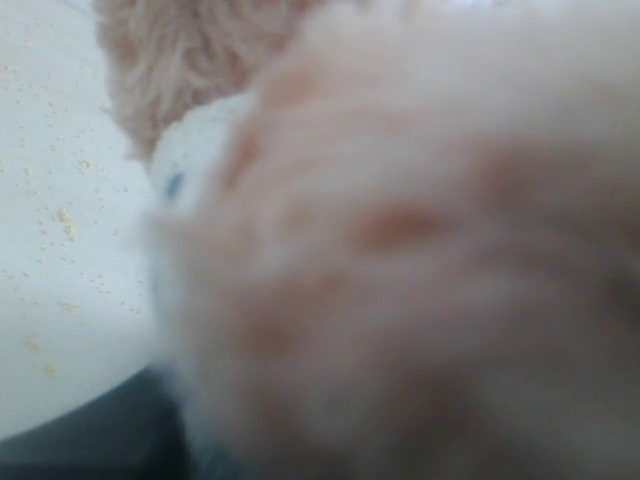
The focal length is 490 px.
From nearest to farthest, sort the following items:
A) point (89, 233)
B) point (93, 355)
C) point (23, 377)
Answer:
point (23, 377), point (93, 355), point (89, 233)

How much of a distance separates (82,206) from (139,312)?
8.1 centimetres

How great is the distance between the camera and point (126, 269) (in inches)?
13.35

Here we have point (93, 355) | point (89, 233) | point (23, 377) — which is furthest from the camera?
point (89, 233)

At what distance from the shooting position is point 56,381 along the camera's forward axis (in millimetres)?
264

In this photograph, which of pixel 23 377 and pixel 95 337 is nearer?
pixel 23 377

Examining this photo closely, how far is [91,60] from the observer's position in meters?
0.412

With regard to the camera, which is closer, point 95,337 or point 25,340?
point 25,340

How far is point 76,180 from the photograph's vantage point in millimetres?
339

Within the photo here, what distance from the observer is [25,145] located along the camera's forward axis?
1.040ft

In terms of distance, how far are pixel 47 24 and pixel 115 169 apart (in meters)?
0.127

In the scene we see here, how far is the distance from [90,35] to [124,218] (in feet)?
0.583

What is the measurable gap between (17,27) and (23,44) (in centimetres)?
1.4

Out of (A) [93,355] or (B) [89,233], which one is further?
(B) [89,233]

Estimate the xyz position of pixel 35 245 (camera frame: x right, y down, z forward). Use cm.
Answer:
(-16.5, 1.6, 29.0)

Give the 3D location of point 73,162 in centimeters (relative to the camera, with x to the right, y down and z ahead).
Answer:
(-16.9, -3.8, 34.4)

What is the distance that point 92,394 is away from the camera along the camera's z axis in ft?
0.912

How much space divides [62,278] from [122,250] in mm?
53

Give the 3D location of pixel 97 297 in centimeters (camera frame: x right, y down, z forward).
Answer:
(-13.8, 5.0, 31.0)

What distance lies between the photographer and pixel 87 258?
317mm

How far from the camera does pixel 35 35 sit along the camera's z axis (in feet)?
1.211

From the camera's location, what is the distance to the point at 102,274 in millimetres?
321

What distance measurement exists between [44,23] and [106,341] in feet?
0.832
